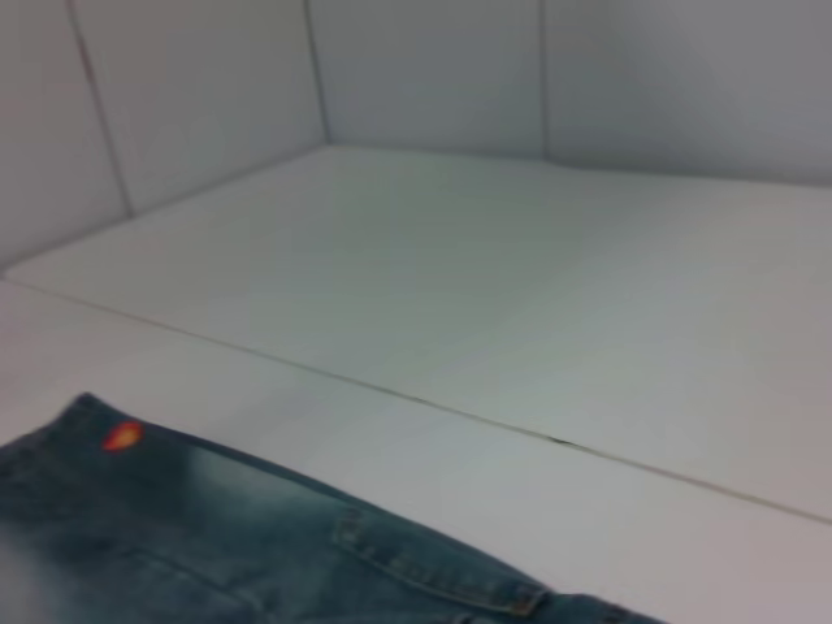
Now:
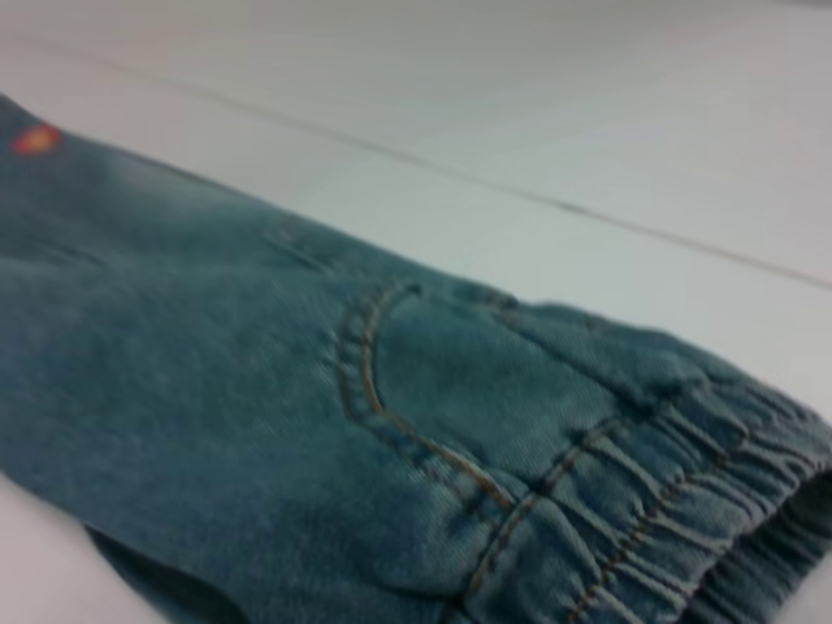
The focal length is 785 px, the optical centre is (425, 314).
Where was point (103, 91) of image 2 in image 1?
[180, 367]
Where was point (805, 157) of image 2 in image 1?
[784, 370]
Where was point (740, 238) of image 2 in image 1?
[730, 467]
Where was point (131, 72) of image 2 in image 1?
[202, 343]
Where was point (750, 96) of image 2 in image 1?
[733, 305]
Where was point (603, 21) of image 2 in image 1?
[598, 233]
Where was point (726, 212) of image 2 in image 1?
[716, 440]
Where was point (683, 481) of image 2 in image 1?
out of view
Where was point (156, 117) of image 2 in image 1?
[227, 390]
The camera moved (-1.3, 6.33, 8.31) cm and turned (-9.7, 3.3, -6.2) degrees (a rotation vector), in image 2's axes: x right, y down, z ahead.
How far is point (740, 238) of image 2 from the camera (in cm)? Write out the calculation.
Same point in image 1: (730, 467)
Lens distortion: small
Without the rotation = (730, 467) rotated by (9.7, -3.3, 6.2) degrees = (663, 359)
Parallax in y = 359 - 238 = 121 px
Pixels from centre = 359 - 314 = 45 px
Depth = (focal length * move down - pixels from centre * move ahead) / parallax = (785 * 6.33 - 45 * 8.31) / 121 = (4969.05 - 373.95) / 121 = 4595.1 / 121 = 38.0 cm
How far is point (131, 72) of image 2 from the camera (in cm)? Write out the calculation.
Same point in image 1: (202, 343)
Lens distortion: small
Without the rotation = (202, 343) rotated by (9.7, -3.3, 6.2) degrees = (155, 181)
Parallax in y = 181 - 72 = 109 px
Pixels from centre = 181 - 314 = -133 px
Depth = (focal length * move down - pixels from centre * move ahead) / parallax = (785 * 6.33 - (-133) * 8.31) / 109 = (4969.05 - (-1105.23)) / 109 = 6074.28 / 109 = 55.7 cm
